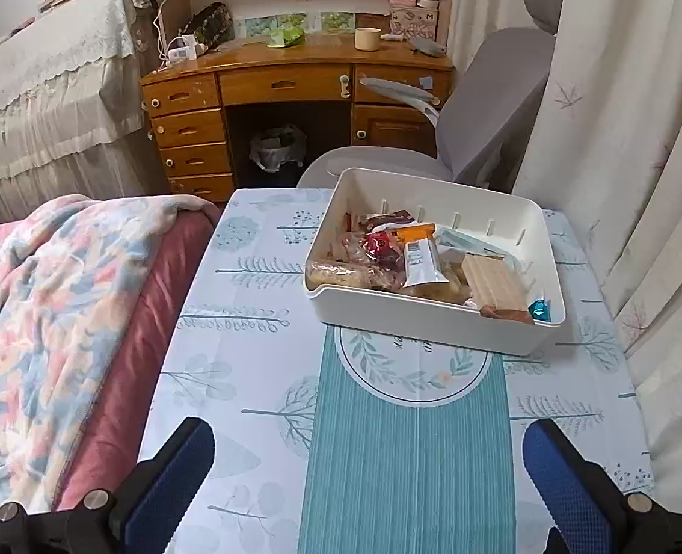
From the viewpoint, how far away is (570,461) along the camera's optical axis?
7.3cm

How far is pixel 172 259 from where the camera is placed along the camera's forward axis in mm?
773

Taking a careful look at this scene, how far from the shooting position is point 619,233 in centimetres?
45.9

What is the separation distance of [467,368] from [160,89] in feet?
4.679

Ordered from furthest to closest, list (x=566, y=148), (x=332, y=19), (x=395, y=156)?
1. (x=332, y=19)
2. (x=395, y=156)
3. (x=566, y=148)

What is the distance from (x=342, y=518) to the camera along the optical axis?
12.41 inches

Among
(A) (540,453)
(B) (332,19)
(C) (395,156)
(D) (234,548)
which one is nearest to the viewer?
(A) (540,453)

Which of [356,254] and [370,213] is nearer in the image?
[356,254]

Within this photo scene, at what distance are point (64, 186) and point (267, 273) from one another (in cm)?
149.7

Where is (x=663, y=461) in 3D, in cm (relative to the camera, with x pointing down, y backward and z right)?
(22.7, -29.8, 41.9)

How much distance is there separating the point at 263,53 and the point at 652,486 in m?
1.604

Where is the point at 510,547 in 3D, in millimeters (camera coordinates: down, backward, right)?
(277, -280, 174)

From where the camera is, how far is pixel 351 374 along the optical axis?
426mm

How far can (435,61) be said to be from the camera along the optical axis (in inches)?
44.19

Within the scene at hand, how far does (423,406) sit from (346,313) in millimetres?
141

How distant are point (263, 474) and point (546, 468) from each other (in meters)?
0.337

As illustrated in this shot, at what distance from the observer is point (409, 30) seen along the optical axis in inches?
51.95

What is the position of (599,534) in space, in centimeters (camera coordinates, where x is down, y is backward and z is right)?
(5.5, -5.2, 5.7)

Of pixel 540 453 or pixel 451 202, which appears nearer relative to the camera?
pixel 540 453

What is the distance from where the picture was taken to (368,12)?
1376 mm

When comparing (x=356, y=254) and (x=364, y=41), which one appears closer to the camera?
(x=356, y=254)

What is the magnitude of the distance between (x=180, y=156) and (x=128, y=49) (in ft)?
1.810

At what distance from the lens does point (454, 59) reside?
1118 mm
